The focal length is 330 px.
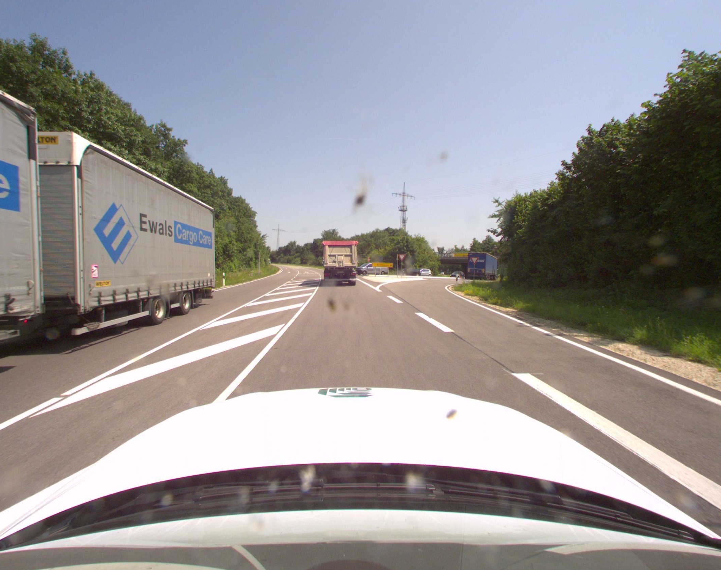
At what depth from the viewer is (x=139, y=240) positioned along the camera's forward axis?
7582mm

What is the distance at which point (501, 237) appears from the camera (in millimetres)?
25896

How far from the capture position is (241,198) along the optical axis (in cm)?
6835

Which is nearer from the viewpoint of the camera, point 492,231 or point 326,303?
point 326,303

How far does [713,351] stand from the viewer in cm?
581

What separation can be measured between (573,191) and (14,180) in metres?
19.9

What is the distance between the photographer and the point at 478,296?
18.2 metres

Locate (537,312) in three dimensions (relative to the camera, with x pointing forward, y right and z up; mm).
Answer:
(11605, 5915, -892)

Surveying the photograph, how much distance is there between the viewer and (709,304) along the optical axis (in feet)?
31.6

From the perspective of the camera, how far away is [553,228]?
18.5 metres

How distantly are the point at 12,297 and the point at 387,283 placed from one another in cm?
2544

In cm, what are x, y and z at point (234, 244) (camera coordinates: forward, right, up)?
(4324, -1725, 548)

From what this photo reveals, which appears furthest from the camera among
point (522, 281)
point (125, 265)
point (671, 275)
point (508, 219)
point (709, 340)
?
point (508, 219)

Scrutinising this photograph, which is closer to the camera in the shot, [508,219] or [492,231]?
[508,219]

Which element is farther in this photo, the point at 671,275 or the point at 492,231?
the point at 492,231

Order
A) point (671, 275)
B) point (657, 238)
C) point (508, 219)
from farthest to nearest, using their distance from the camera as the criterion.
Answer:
point (508, 219)
point (671, 275)
point (657, 238)

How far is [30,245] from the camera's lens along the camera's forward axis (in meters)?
4.60

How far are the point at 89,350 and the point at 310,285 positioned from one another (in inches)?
759

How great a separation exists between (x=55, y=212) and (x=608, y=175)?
17358 millimetres

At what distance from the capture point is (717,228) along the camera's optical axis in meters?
9.39

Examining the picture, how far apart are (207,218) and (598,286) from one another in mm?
16472

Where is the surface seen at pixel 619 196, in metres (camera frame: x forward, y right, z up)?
(13.38, 10.10, 3.46)

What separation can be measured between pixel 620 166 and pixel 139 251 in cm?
1538
